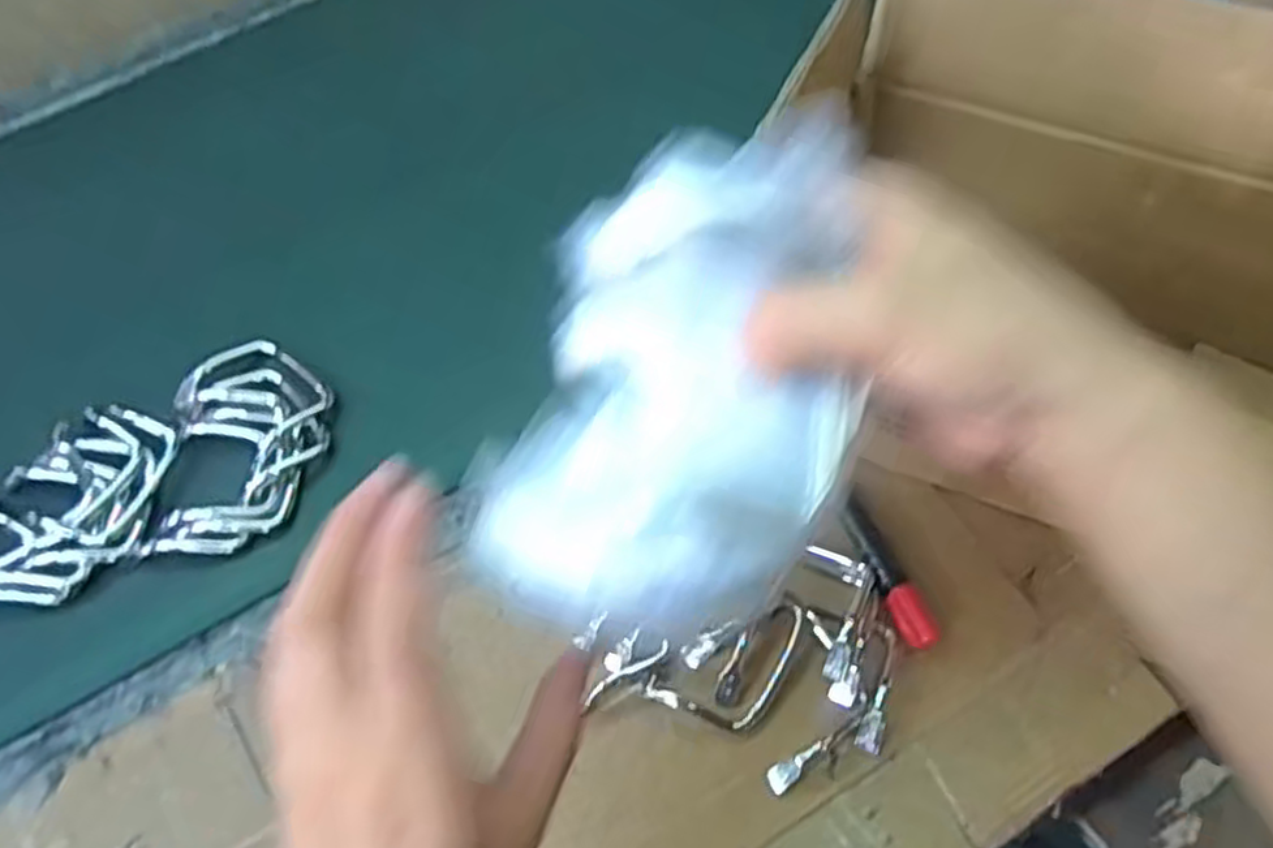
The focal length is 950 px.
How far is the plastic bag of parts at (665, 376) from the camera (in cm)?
27.5
